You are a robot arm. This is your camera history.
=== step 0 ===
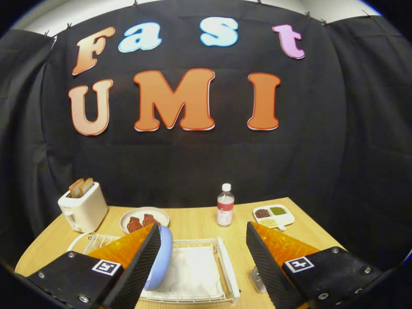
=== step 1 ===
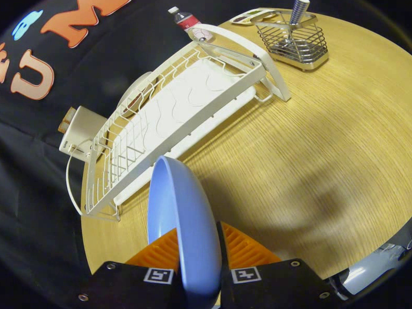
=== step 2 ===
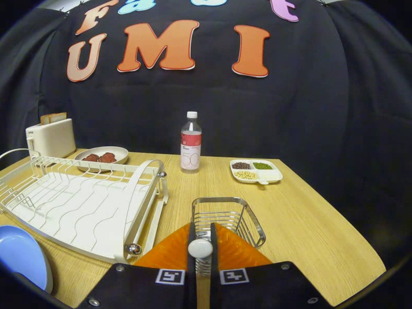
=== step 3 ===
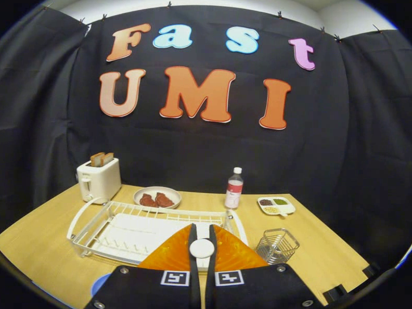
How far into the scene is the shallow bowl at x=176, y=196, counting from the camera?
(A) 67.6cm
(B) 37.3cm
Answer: (A) 67.6cm
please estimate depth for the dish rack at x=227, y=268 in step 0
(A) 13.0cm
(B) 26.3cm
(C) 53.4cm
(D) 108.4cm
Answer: (B) 26.3cm
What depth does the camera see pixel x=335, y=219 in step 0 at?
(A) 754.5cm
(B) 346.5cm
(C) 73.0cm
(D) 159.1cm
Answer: (C) 73.0cm
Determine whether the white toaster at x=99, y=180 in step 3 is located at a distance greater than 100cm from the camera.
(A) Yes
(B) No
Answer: (B) No
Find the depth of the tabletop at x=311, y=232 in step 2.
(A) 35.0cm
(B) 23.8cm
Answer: (B) 23.8cm
